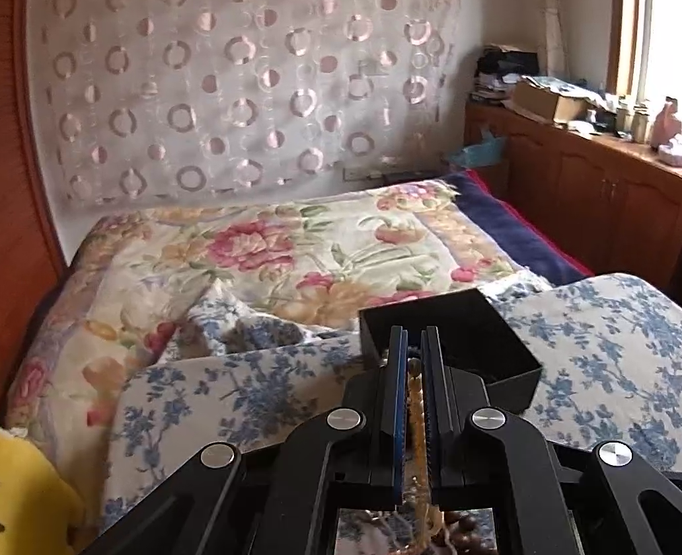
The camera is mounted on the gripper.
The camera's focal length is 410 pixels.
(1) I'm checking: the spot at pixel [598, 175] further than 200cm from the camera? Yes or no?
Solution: no
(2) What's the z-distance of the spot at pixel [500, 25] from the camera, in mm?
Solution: I'd say 1929mm.
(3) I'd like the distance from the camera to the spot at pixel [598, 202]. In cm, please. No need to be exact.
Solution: Its depth is about 139cm.
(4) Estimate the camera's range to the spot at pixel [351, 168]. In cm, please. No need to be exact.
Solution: It's roughly 219cm from the lens.
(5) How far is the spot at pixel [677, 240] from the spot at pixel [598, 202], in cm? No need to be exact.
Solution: 41cm or so.
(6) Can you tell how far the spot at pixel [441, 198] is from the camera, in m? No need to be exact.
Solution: Depth: 1.45m.
